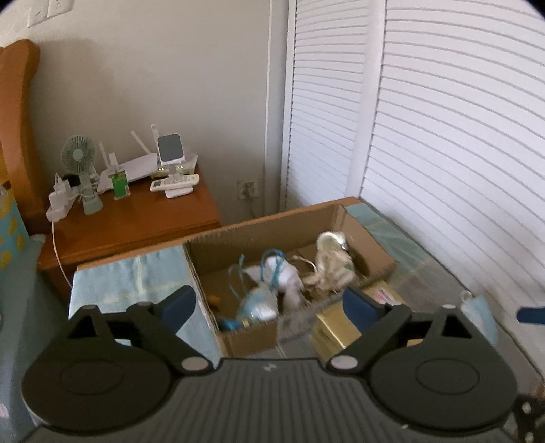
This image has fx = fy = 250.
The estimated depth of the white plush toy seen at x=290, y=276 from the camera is 29 cm.
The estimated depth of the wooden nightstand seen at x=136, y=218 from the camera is 54 cm.
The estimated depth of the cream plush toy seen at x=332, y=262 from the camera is 32 cm.
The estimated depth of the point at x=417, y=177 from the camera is 39 cm.
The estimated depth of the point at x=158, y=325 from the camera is 8 cm.
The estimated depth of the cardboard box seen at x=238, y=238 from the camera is 32 cm.
